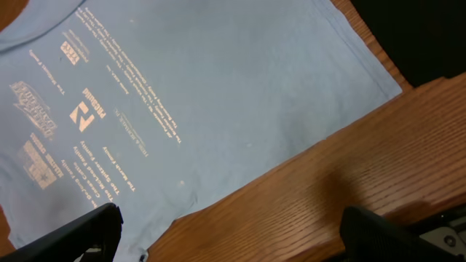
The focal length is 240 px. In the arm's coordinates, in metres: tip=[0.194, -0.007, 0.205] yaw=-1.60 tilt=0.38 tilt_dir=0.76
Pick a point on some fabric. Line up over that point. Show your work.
Fabric: at (169, 94)
Spot straight below the gripper: (278, 131)
Error right in the picture ≈ -0.154 m
Error up in the picture ≈ 0.045 m
Picture right, in the arm's axes = (cos(yaw), sin(yaw)) = (cos(-1.60), sin(-1.60)) = (-0.029, -1.000)
Picture up, in the arm's axes = (-sin(yaw), cos(yaw)) = (1.000, -0.029)
Move = error right * picture right + error up * picture up = -0.154 * (-0.029, -1.000) + 0.045 * (1.000, -0.029) = (0.049, 0.153) m
Goal = tip + move = (0.194, -0.007) + (0.049, 0.153) = (0.243, 0.146) m
Length of the move = sqrt(0.049^2 + 0.153^2) = 0.161 m
Lined up before moving (within 0.02 m)? 0.161 >= 0.02, so no
